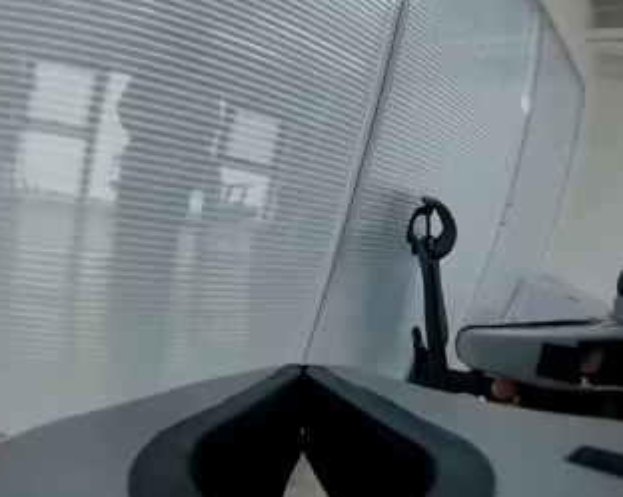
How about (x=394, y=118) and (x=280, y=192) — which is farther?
(x=394, y=118)

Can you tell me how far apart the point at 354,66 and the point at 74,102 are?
746 millimetres

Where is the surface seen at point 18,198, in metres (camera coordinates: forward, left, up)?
(0.496, 0.645, 0.096)

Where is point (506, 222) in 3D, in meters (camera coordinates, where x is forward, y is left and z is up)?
(1.621, -1.156, 0.136)

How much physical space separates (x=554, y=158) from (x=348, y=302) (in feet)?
6.444

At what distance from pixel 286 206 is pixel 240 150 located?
0.211 meters

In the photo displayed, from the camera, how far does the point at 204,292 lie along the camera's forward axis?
0.817 meters

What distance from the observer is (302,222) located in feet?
2.960

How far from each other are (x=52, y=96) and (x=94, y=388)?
78.8 centimetres

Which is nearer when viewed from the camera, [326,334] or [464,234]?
[326,334]

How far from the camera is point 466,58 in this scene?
1.020 meters

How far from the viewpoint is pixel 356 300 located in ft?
3.740

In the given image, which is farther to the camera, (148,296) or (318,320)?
(318,320)

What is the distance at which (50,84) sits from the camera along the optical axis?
0.454 m

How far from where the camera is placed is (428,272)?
0.770m

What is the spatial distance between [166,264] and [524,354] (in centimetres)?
76.6

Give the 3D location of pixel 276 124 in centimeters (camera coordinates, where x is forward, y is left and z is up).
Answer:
(75.3, 9.2, 32.8)

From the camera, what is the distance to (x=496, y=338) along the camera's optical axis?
167 millimetres

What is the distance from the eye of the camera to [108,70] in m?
0.507

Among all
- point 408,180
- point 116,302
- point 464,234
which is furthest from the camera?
point 464,234

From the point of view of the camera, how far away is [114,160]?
0.585m

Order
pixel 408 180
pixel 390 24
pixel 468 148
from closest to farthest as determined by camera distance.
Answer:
pixel 390 24 → pixel 408 180 → pixel 468 148

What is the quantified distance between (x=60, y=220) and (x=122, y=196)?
157mm
